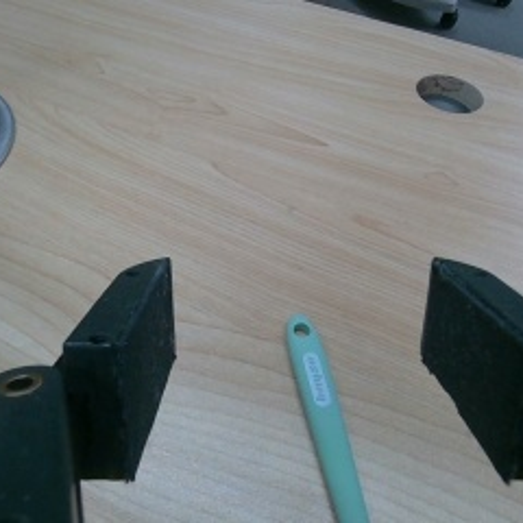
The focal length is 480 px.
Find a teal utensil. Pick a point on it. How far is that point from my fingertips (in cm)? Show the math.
Where the fingertips would meet: pixel (298, 288), depth ≈ 11.2 cm
Teal utensil: pixel (327, 419), depth ≈ 18.8 cm
Ahead = object depth - fingertip depth = 18.8 - 11.2 = 7.6 cm
Right of the fingertips ≈ 1.8 cm
Down from the fingertips ≈ 5.6 cm
Distance = √(ahead² + right² + down²) = √(7.6² + 1.8² + 5.6²) = 9.6 cm
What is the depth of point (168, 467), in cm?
18.0
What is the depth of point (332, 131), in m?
0.31
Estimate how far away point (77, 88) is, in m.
0.33
